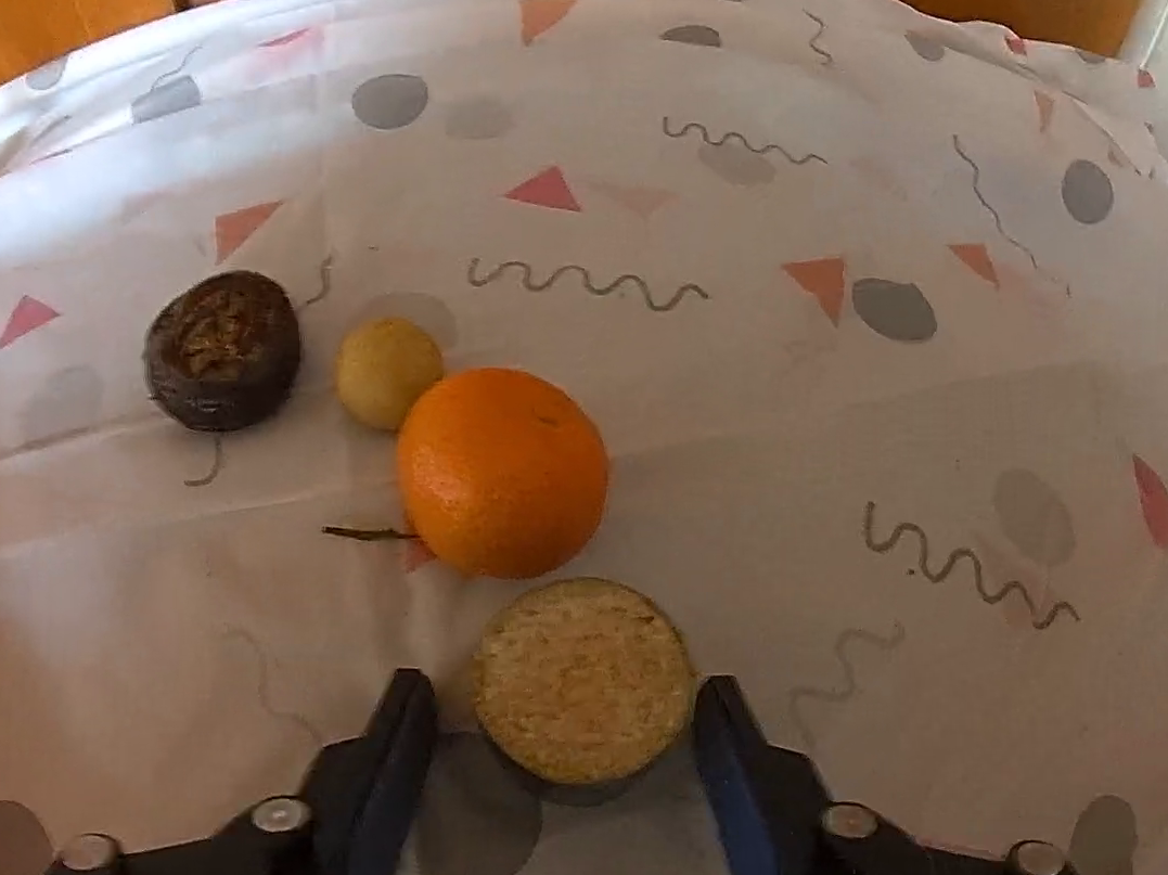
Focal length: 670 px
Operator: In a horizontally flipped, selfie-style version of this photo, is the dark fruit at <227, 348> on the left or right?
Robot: right
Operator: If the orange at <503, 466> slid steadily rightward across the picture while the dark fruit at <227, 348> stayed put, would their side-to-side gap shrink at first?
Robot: no
